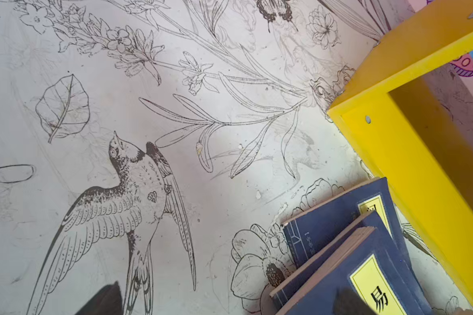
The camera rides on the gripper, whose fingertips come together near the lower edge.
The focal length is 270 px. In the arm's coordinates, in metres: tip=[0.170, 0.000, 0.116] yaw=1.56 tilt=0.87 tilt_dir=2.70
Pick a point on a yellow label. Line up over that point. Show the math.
Yellow label: at (368, 280)
Going straight down, the gripper lands at: (150, 272)
Offset right in the image ≈ 0.172 m
Offset up in the image ≈ -0.011 m
Image right, in the arm's axes = (cos(yaw), sin(yaw)) = (cos(1.56), sin(1.56)) = (0.011, 1.000)
Image up, in the arm's axes = (-sin(yaw), cos(yaw)) = (-1.000, 0.011)
Move = offset right * image right + offset up * image up = 0.172 * (0.011, 1.000) + (-0.011) * (-1.000, 0.011) = (0.013, 0.172) m
New position = tip + move = (0.170, 0.000) + (0.013, 0.172) = (0.183, 0.172) m
Distance to move = sqrt(0.013^2 + 0.172^2) = 0.172 m
Already lined up (within 0.02 m)? 0.172 >= 0.02, so no
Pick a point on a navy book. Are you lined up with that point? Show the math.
Navy book: at (317, 225)
Going straight down, the gripper lands at: (150, 272)
Offset right in the image ≈ 0.150 m
Offset up in the image ≈ 0.032 m
Image right, in the arm's axes = (cos(yaw), sin(yaw)) = (cos(1.56), sin(1.56)) = (0.011, 1.000)
Image up, in the arm's axes = (-sin(yaw), cos(yaw)) = (-1.000, 0.011)
Move = offset right * image right + offset up * image up = 0.150 * (0.011, 1.000) + 0.032 * (-1.000, 0.011) = (-0.030, 0.150) m
New position = tip + move = (0.170, 0.000) + (-0.030, 0.150) = (0.140, 0.150) m
Distance to move = sqrt((-0.030)^2 + 0.150^2) = 0.153 m
Lined up (within 0.02 m)? 0.153 >= 0.02, so no
